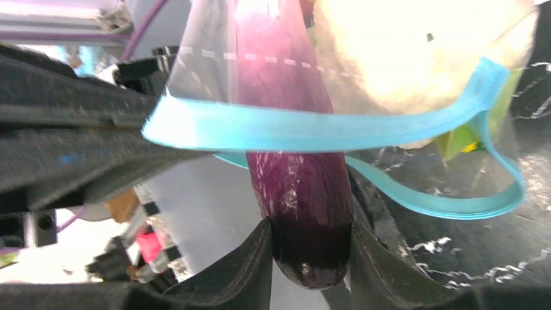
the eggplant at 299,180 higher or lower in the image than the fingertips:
higher
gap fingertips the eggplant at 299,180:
3.5cm
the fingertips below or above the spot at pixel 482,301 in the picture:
above
